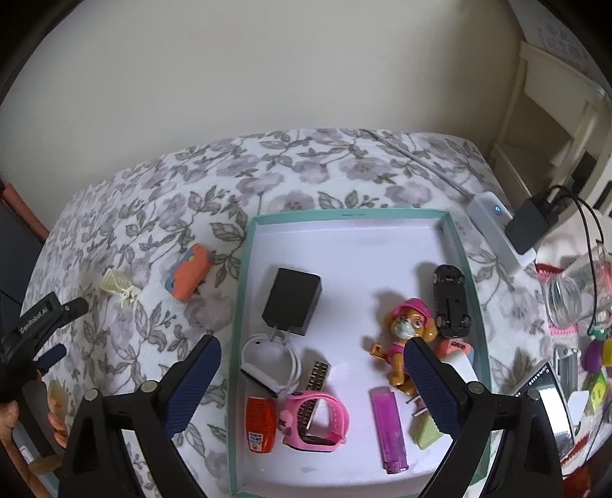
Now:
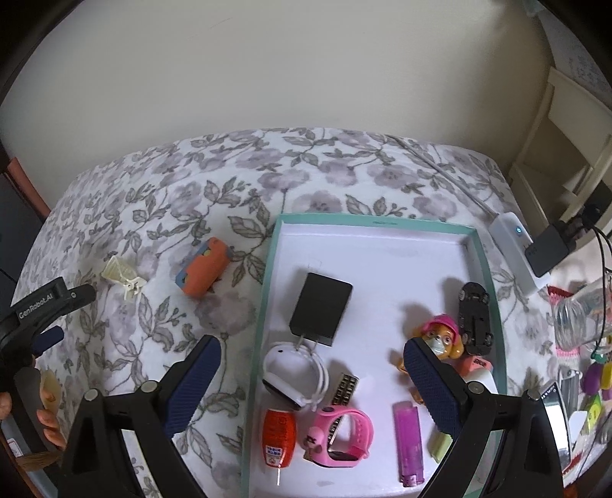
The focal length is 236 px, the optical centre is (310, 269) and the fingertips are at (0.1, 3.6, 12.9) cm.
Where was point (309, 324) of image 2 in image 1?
[280, 315]
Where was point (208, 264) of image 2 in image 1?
[193, 269]
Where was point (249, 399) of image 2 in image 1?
[230, 388]
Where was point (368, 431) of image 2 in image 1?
[342, 416]
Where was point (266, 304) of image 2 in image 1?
[243, 301]
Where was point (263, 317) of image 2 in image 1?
[241, 313]
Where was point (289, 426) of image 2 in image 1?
[267, 413]
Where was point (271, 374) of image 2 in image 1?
[249, 364]
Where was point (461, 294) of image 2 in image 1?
[433, 277]
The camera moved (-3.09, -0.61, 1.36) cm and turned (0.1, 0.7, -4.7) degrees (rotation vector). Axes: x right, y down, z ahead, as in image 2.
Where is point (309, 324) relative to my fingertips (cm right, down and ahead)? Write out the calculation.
Match in image 1: (280, 315)
Lens distortion: small
Without the rotation = (280, 315) rotated by (-0.1, -0.7, 4.7) degrees = (273, 313)
Shift in x = 273 - 309 = -36 px
Pixels from centre = 273 - 310 = -37 px
Depth = (focal length * move right - pixels from centre * move ahead) / shift = (236 * (-3.09) - (-37) * 1.36) / (-36) = (-729.24 - (-50.32)) / (-36) = -678.92 / (-36) = 18.9 cm
Right of the camera = (x - centre x) * depth / focal length = (309 - 310) * 18.9 / 236 = -0.1 cm
Down from the camera = (y - centre y) * depth / focal length = (324 - 269) * 18.9 / 236 = 4.4 cm
From the fingertips = (right, down, depth) - fingertips = (-0.1, 4.4, 18.9) - (0.1, 3.6, 12.9) = (-0.2, 0.8, 6.0) cm
Between the fingers? no
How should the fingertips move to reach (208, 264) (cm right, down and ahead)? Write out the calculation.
Match in image 1: (193, 269)
Lens distortion: too large to triangulate
Estimated depth: about 23.3 cm
Right of the camera: about -10.7 cm
Down from the camera: about -0.6 cm
From the fingertips = (right, down, depth) - fingertips = (-10.7, -0.6, 23.3) - (0.1, 3.6, 12.9) = (-10.8, -4.2, 10.4) cm
Between the fingers? no
